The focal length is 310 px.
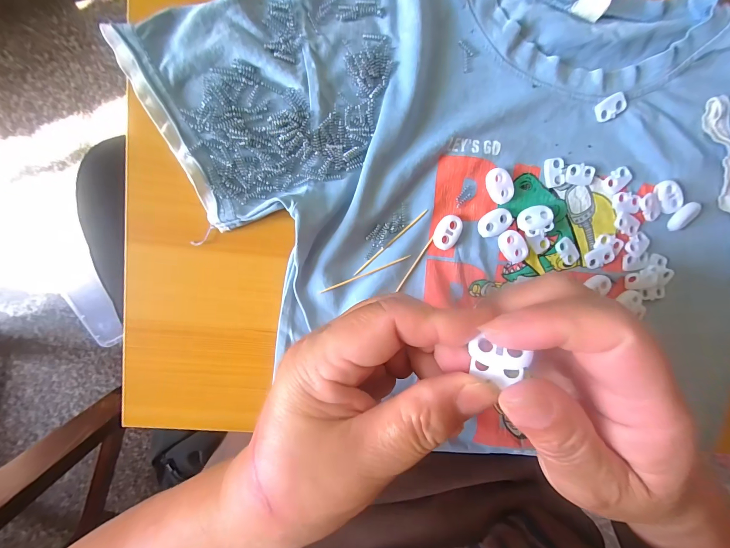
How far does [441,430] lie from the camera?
0.363 ft

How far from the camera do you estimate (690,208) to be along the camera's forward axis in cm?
20.3

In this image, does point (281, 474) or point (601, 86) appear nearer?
point (281, 474)

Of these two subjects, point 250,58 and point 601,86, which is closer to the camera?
point 250,58

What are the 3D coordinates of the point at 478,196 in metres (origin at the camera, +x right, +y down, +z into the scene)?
(0.072, -0.049, 0.197)

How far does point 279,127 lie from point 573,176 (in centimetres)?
18.6

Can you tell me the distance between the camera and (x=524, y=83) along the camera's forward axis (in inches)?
7.45

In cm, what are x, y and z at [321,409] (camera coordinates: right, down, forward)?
(-1.6, 4.9, 11.2)

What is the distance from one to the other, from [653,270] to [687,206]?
46 mm

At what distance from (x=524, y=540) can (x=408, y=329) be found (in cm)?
13.9

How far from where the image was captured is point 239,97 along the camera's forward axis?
177mm

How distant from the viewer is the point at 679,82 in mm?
200

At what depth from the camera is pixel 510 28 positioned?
17.9 centimetres

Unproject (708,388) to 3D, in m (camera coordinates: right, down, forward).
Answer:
(0.246, 0.082, 0.221)

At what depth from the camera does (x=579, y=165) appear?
0.199 metres

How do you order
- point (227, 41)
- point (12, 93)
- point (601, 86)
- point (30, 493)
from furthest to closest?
1. point (12, 93)
2. point (30, 493)
3. point (601, 86)
4. point (227, 41)

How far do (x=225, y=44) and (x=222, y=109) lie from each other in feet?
0.108

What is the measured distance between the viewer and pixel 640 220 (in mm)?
207

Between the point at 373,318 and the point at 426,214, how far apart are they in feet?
0.337

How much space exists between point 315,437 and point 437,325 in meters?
0.060

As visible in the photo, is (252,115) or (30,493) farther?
(30,493)

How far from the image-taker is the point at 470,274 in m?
0.204

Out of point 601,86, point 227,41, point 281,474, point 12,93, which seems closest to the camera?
point 281,474
